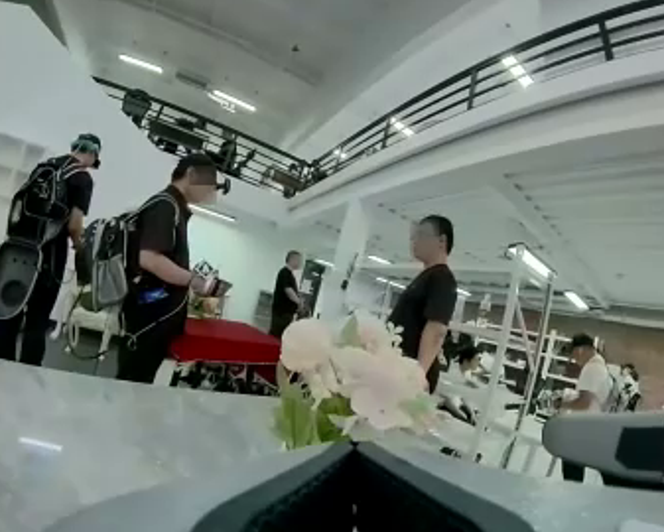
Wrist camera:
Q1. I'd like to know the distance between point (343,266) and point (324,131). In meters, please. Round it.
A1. Approx. 4.3 m

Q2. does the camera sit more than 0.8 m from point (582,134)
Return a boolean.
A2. True

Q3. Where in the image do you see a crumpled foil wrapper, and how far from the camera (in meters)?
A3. Can't see any crumpled foil wrapper

